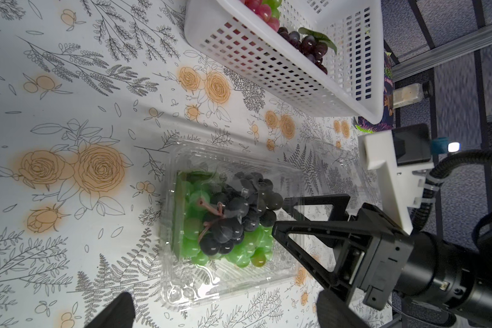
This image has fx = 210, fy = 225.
Pointing the fingers straight at the white basket @ (226,31) calls for a shift of 0.004 metres right and 0.120 metres up.
Measured along the approach axis, the fingertips are short of the white basket @ (226,31) by 0.185 metres.
The left/right displacement of the container @ (193,285) relative to the tool tip is 0.033 metres left.
The axial distance from the jaws to the container @ (193,285) is 0.102 metres.
